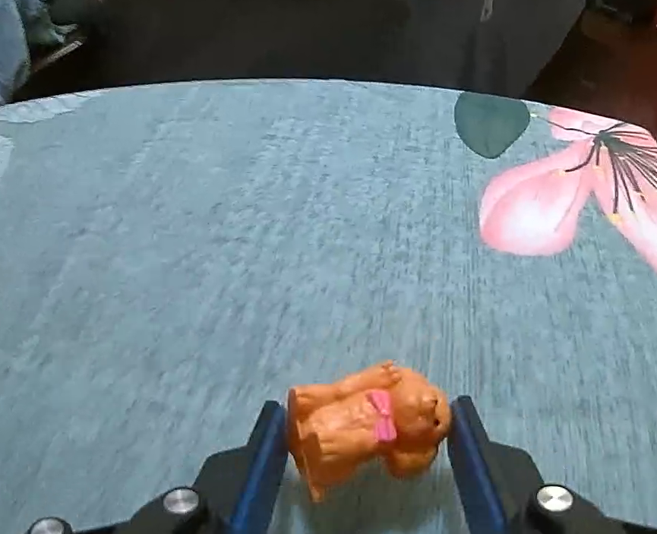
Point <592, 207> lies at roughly 0.20m from the camera.
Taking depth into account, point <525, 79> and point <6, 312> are 1.03m apart.
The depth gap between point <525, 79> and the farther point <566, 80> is 0.43m.
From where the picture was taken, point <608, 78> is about 1.38m away.
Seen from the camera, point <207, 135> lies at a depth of 0.25m.
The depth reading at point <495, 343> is 0.15m.
